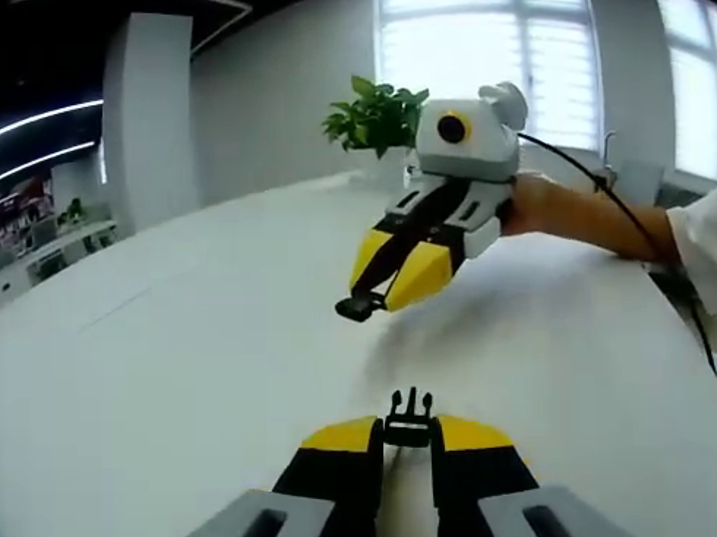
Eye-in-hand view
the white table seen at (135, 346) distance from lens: 21.9 centimetres.
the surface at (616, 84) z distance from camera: 132.5 centimetres.
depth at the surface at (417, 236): 21.8 centimetres.
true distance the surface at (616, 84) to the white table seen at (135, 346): 266.6 centimetres.
